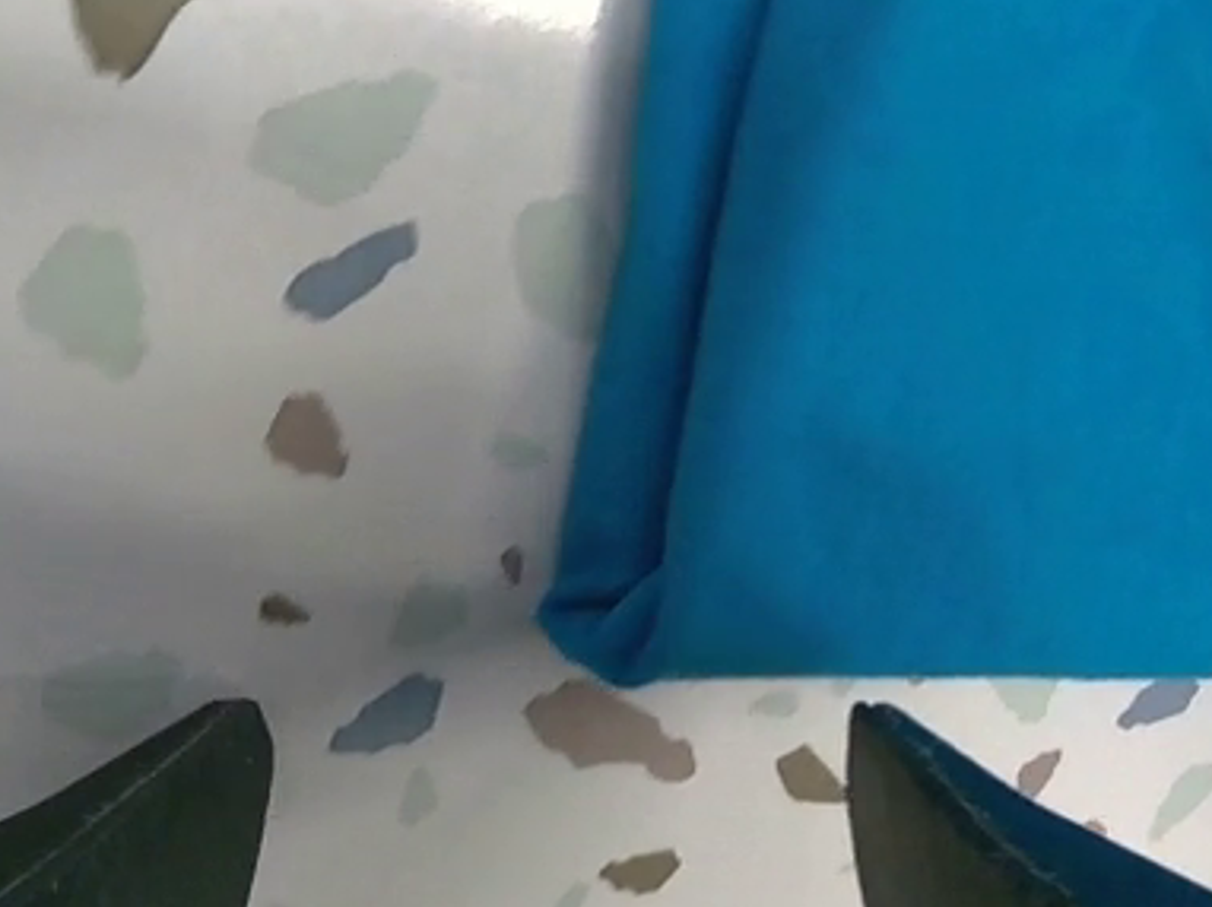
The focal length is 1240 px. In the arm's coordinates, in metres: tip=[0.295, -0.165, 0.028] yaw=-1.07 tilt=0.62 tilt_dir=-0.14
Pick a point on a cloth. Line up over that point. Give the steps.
Cloth: at (1118, 277)
Going straight down, the gripper lands at: (499, 661)
Error right in the image ~ 0.089 m
Error up in the image ~ 0.047 m
Image right, in the arm's axes = (cos(yaw), sin(yaw)) = (cos(-1.07), sin(-1.07)) = (0.480, -0.877)
Image up, in the arm's axes = (-sin(yaw), cos(yaw)) = (0.877, 0.480)
Move = error right * image right + error up * image up = 0.089 * (0.480, -0.877) + 0.047 * (0.877, 0.480) = (0.084, -0.055) m
Target = tip + move = (0.295, -0.165) + (0.084, -0.055) = (0.379, -0.220) m
Distance to move = sqrt(0.084**2 + (-0.055)**2) = 0.100 m
Lined up already (within 0.02 m)? 0.100 >= 0.02, so no
